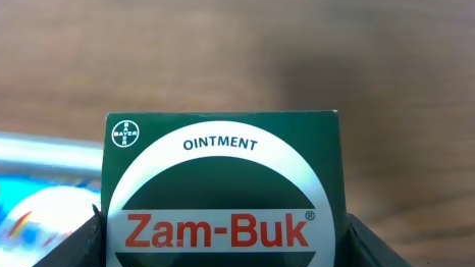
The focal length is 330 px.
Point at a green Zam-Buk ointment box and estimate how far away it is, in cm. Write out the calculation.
Pixel: (223, 187)
Opposite edges: (103, 210), (345, 207)
Apparent size = √((345 - 103)² + (210 - 207)²) = 242 px
True size ≈ 5.9 cm
Depth = focal length × true size / apparent size = 330 × 5.9 / 242 = 8.0 cm
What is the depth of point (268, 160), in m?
0.083
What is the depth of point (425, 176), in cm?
25.4
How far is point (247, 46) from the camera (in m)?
0.296
